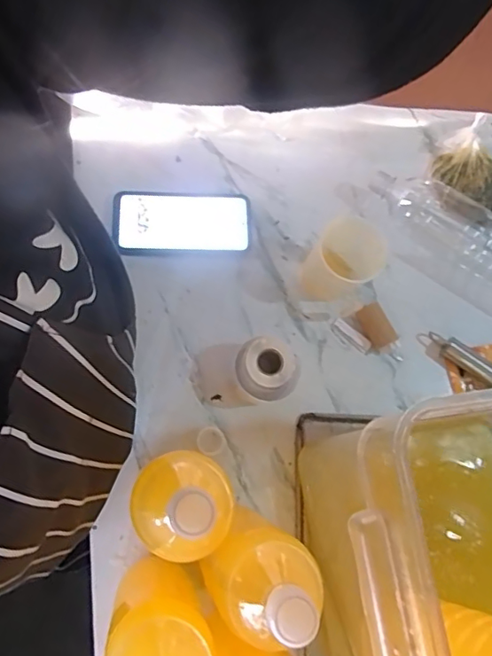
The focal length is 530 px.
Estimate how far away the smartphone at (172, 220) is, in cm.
64.9
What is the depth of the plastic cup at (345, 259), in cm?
61.3
